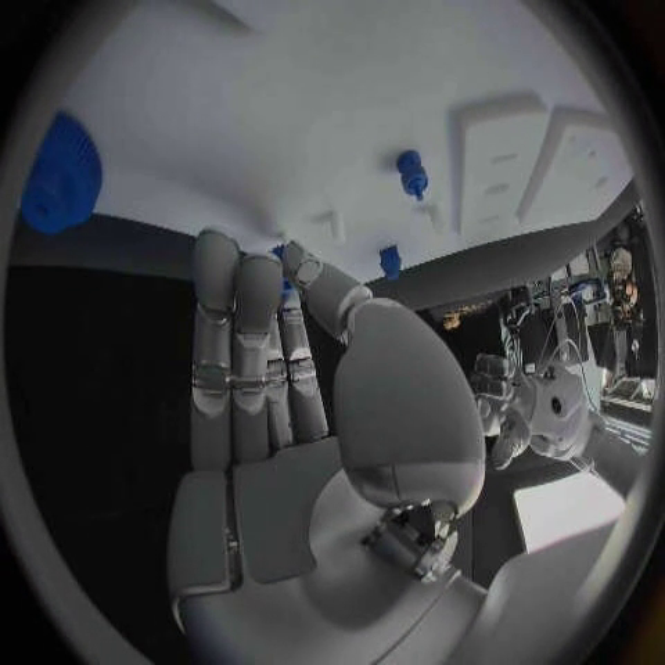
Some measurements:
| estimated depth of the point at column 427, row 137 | 64 mm |
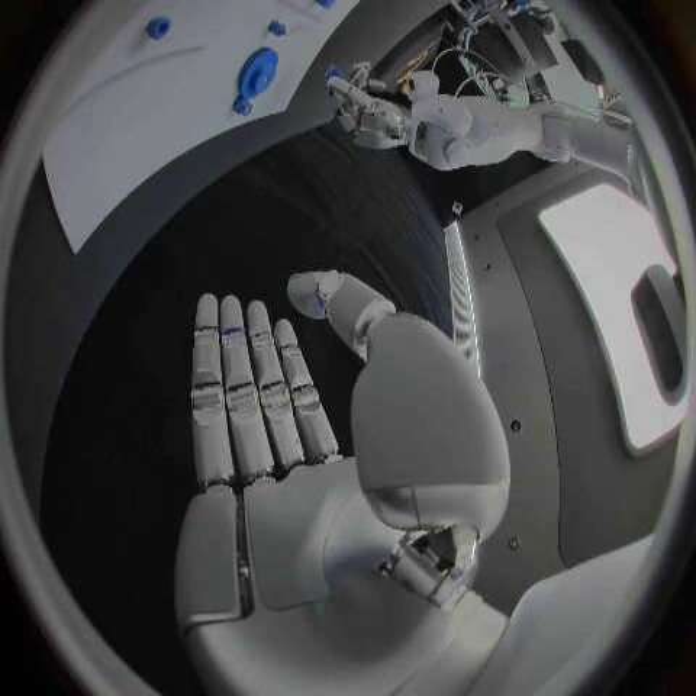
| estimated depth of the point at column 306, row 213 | 775 mm |
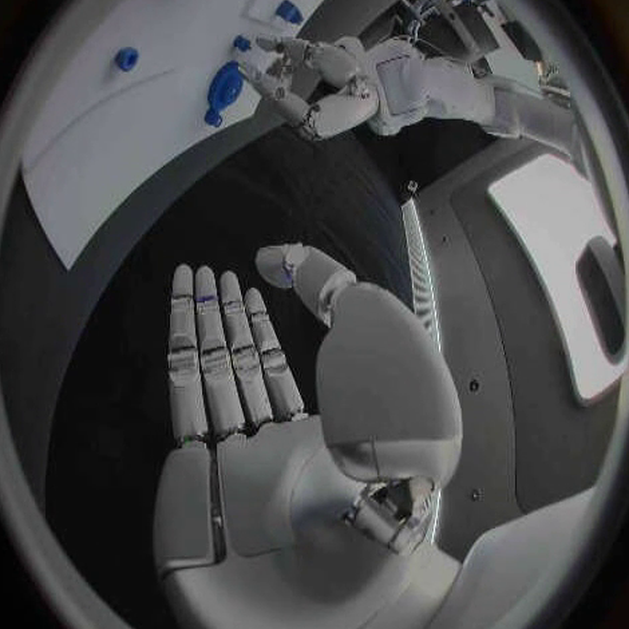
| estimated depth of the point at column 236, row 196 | 655 mm |
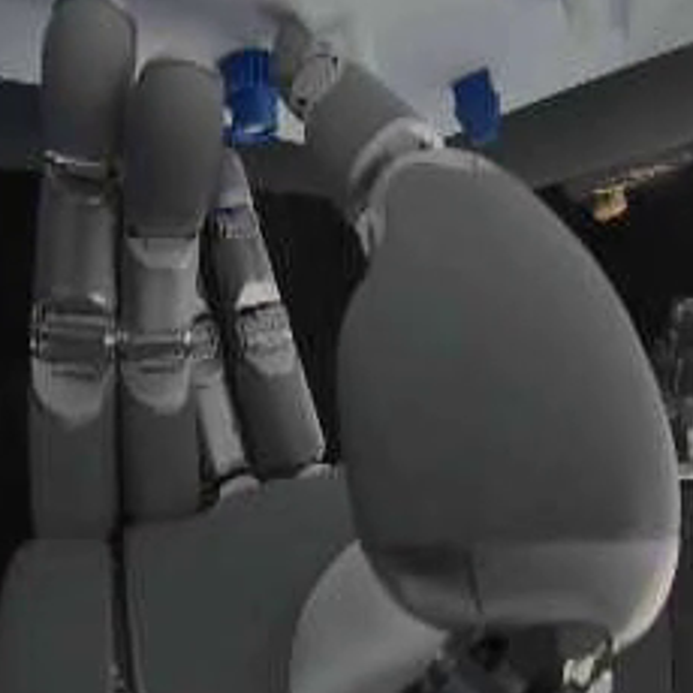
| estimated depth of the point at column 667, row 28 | 122 mm |
